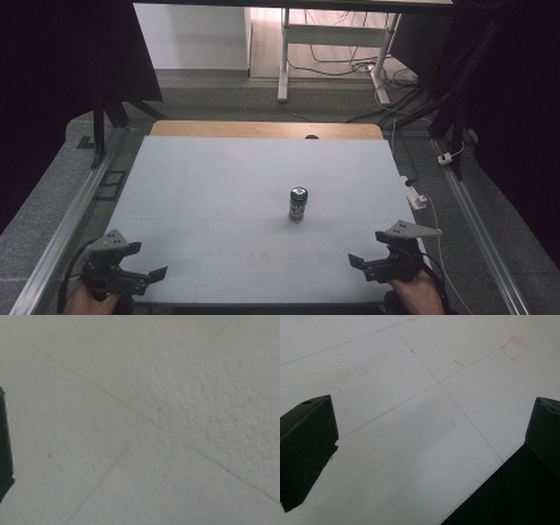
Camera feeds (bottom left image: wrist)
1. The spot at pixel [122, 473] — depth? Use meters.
Roughly 0.197 meters
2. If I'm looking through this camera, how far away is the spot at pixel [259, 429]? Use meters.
Roughly 0.190 meters
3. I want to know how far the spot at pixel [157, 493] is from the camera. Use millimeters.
Roughly 188 millimeters
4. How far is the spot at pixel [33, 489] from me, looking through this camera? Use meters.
Roughly 0.205 meters
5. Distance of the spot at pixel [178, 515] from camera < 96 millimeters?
No
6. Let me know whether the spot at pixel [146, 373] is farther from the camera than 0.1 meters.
Yes
